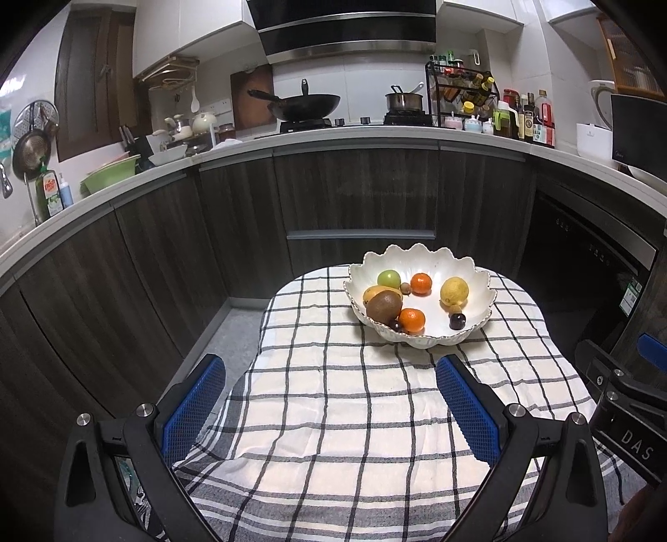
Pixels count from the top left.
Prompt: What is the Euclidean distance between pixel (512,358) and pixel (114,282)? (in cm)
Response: 101 centimeters

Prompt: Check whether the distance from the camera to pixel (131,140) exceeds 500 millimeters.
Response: Yes

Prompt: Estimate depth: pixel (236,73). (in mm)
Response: 1053 millimeters

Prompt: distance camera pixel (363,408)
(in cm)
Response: 32 centimeters

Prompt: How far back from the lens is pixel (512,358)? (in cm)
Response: 34 centimeters

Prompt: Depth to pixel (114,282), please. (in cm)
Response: 58 centimeters

